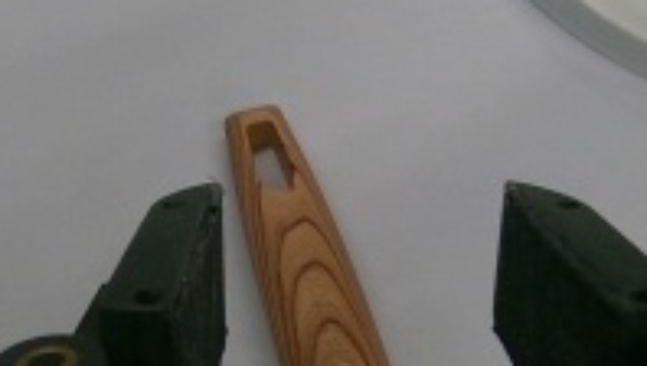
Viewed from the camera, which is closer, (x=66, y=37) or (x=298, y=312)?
(x=298, y=312)

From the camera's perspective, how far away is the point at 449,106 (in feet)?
0.682

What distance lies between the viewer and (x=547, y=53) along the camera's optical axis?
8.65 inches

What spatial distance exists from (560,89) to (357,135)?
0.063 m

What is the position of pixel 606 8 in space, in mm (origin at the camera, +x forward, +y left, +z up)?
(220, -85, 53)

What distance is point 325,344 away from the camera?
0.156 metres

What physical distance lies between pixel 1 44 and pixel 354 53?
106 millimetres

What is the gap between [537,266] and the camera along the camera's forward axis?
91mm

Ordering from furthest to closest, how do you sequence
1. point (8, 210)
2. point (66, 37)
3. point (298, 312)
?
point (66, 37)
point (8, 210)
point (298, 312)

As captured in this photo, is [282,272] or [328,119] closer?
[282,272]

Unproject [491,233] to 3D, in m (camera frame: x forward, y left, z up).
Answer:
(0.189, -0.044, -0.013)

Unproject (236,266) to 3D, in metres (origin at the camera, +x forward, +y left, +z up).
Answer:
(0.179, 0.022, -0.021)

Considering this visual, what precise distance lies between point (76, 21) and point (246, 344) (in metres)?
0.115

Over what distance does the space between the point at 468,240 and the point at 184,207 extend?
0.107 m

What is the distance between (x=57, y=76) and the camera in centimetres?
20.4

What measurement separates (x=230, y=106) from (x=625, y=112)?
115 mm

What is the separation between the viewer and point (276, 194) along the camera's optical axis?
0.578 feet

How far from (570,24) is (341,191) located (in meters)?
0.092

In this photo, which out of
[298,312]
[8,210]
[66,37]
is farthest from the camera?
[66,37]

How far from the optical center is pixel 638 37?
214 millimetres

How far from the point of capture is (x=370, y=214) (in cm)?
18.9

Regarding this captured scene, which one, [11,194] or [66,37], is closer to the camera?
[11,194]

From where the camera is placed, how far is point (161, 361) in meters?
0.073
